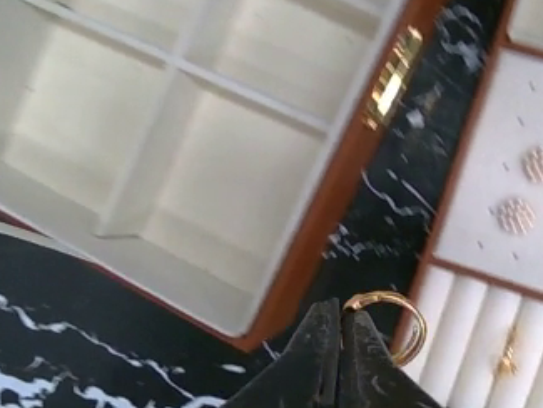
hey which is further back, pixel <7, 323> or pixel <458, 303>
Pixel <7, 323>
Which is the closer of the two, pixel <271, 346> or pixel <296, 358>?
Pixel <296, 358>
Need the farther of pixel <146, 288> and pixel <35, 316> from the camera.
Pixel <35, 316>
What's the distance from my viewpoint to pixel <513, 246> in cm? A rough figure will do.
25 cm
